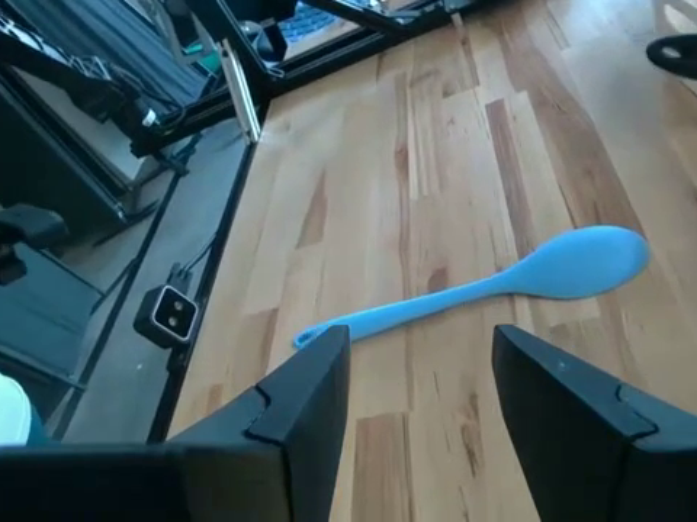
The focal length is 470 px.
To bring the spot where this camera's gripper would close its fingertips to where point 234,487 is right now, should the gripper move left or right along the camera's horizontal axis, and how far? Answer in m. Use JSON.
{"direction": "left", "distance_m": 0.029}

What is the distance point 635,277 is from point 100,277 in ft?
9.036

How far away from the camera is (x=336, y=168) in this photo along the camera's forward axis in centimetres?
54.8

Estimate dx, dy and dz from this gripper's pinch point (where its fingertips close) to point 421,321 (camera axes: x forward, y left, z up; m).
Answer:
(0.252, -0.038, -0.028)

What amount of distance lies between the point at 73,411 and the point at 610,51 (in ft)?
7.239

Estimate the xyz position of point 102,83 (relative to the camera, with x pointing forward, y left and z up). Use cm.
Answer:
(76.2, 38.4, 27.9)

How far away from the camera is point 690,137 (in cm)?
34.3

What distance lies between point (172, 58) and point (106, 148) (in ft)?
2.345

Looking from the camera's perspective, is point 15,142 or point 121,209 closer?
point 15,142

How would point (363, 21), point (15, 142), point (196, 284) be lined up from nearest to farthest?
point (196, 284) → point (363, 21) → point (15, 142)

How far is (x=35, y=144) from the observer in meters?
2.585

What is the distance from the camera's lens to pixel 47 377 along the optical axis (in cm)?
196.2

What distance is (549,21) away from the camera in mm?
531

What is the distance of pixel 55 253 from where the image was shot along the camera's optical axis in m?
2.998

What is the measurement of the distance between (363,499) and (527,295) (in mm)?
177

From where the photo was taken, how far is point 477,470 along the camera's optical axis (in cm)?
27.4

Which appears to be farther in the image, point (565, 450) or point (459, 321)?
point (459, 321)

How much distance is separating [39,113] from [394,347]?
296.4 centimetres

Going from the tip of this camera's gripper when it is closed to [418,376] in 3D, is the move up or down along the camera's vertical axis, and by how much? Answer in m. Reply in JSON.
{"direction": "down", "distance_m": 0.064}

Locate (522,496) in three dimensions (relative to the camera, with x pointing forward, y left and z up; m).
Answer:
(0.254, -0.097, -0.132)

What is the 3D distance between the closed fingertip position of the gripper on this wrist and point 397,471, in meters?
0.223

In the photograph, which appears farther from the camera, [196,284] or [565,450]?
[196,284]

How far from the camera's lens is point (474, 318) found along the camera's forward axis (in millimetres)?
338

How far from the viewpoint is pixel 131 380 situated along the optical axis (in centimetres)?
191.0

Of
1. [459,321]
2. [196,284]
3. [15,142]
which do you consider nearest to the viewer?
[459,321]

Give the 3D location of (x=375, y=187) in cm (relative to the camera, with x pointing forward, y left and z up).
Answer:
(48.9, -2.9, 7.6)

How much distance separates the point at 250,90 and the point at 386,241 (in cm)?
43.0
